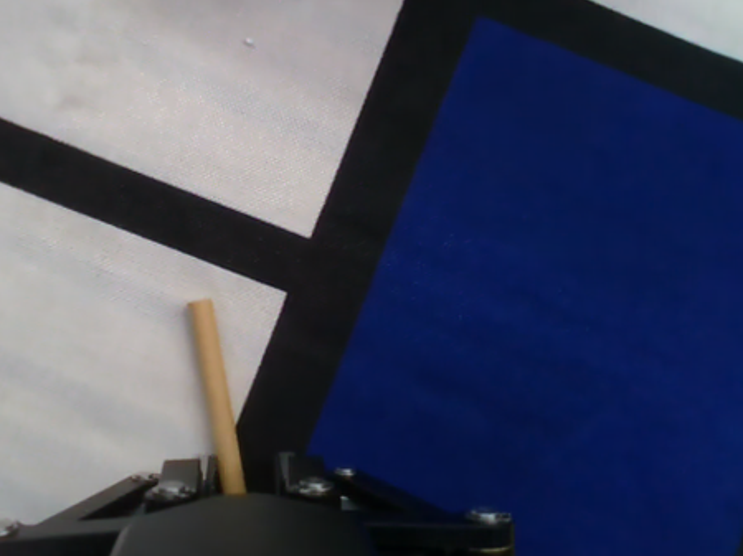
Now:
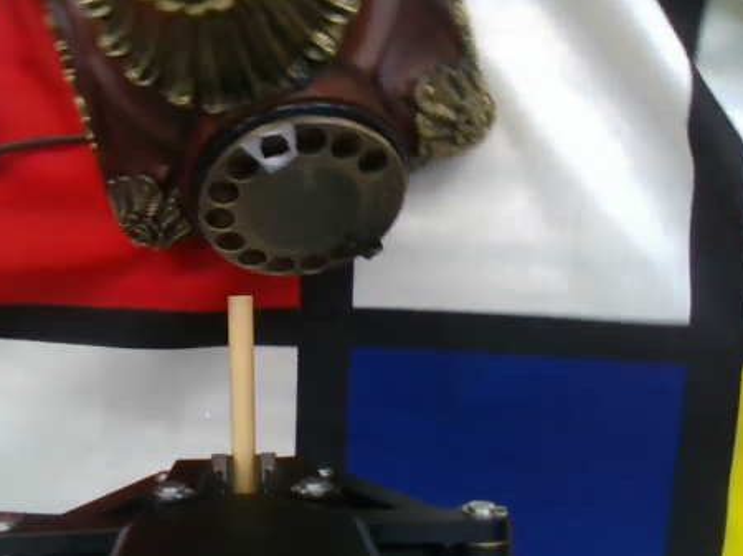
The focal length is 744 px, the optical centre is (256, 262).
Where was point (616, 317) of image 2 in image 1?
out of view
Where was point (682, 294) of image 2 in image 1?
out of view
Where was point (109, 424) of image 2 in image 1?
[103, 2]
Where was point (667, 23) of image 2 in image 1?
out of view
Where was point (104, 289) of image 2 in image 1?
out of view
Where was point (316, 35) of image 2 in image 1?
out of view
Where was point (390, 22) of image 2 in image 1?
out of view
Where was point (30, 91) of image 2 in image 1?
out of view
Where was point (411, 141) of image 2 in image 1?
out of view
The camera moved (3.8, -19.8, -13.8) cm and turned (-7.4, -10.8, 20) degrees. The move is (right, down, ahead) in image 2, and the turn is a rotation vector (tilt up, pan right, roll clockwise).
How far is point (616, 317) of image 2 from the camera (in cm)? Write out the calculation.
Same point in image 1: out of view, so can't triangulate
Depth ≈ 36.0 cm
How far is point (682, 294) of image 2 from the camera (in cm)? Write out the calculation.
Same point in image 1: out of view, so can't triangulate
Depth ≈ 35.5 cm
